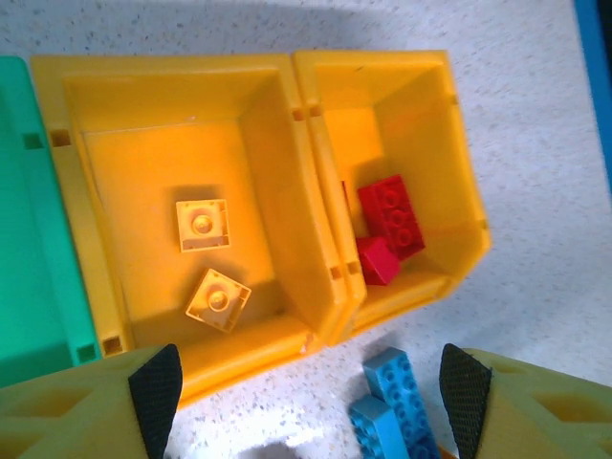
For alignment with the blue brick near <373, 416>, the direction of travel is right.
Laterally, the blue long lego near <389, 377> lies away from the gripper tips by 6 centimetres right.
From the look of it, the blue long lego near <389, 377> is 28 centimetres from the camera.
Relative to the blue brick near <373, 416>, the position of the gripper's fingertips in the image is higher.
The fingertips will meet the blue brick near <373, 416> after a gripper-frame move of 5 centimetres right, 17 centimetres down and 11 centimetres forward.
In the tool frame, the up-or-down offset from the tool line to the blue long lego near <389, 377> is 16 centimetres down.
